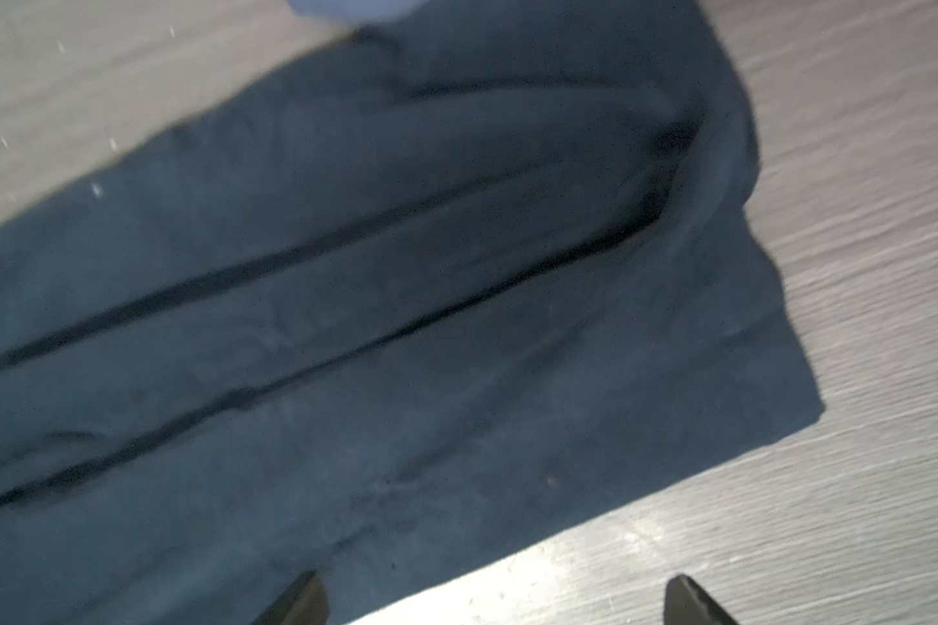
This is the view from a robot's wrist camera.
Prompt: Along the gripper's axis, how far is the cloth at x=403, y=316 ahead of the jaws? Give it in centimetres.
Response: 11.9

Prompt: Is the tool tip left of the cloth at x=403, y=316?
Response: no

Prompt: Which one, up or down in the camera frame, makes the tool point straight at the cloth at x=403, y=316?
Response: up

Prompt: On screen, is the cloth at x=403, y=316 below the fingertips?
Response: no

